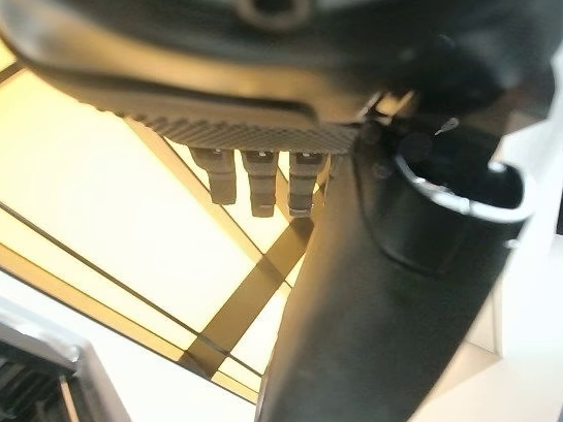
Tell me how far into the scene the surface at (318, 327) sits, measured from the camera.
[a] 7.3 cm [b] 24.0 cm [c] 13.3 cm
=> a
Does the camera see the surface at (331, 166) at a greater distance than the surface at (127, 240)?
[a] No [b] Yes
=> a
Who's closer to the camera, the surface at (13, 383) or the surface at (429, 346)?
[a] the surface at (429, 346) [b] the surface at (13, 383)
=> a
What distance separates the surface at (429, 346) from the surface at (127, 240)?
[a] 198.1 cm [b] 91.5 cm [c] 62.2 cm [d] 134.7 cm
=> c
How far away does the surface at (478, 311) sit from the point where this was shot?
[a] 10.3 cm [b] 6.1 cm [c] 3.6 cm
=> b
Report the depth value at the surface at (389, 333).
[a] 13.3 cm [b] 26.9 cm [c] 54.2 cm [d] 6.6 cm
=> d
